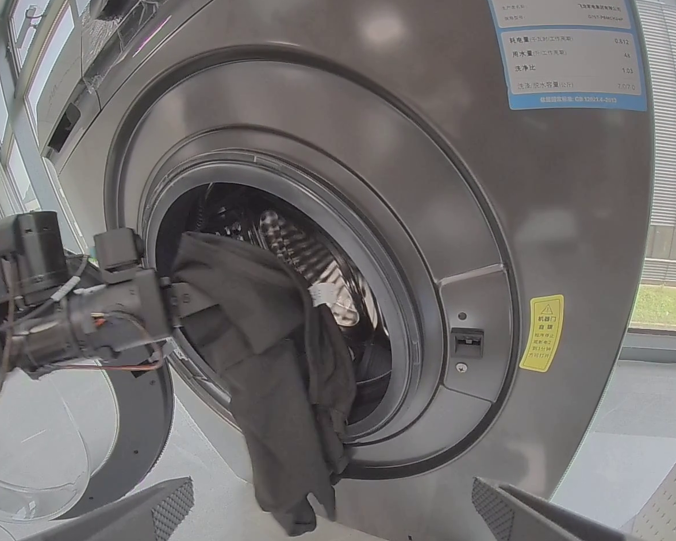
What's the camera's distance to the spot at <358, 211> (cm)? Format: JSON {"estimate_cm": 18.7}
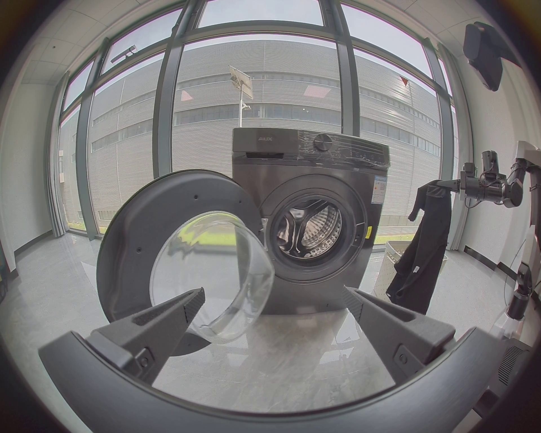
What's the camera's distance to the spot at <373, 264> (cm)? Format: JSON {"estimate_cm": 111.6}
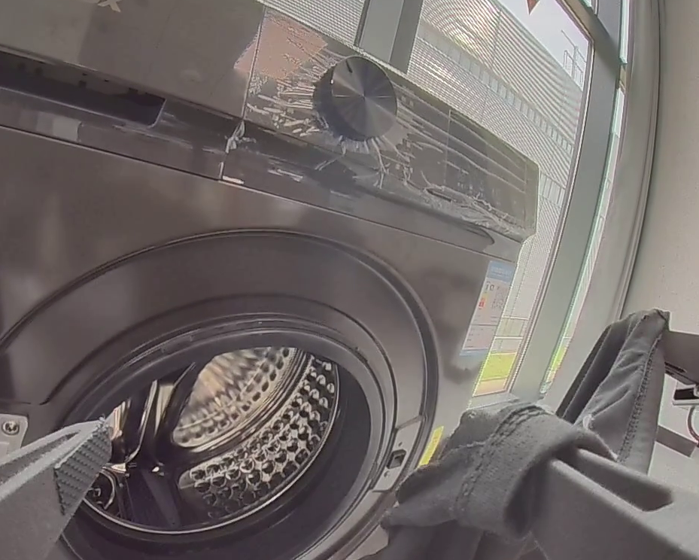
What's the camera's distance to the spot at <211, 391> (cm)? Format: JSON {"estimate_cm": 61.6}
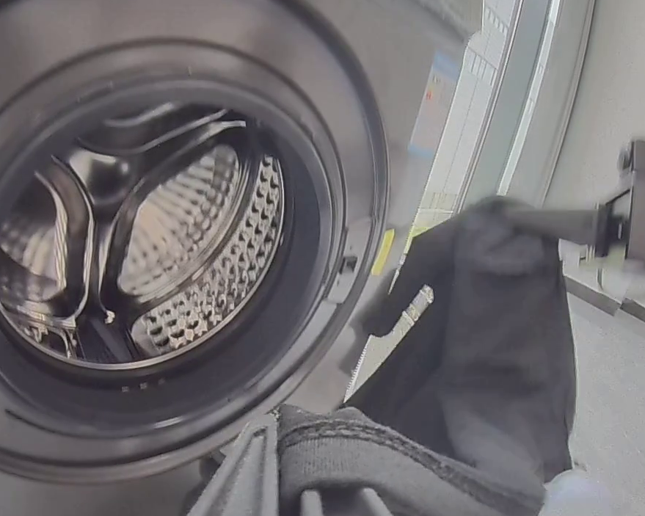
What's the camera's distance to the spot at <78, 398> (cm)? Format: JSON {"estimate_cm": 29.3}
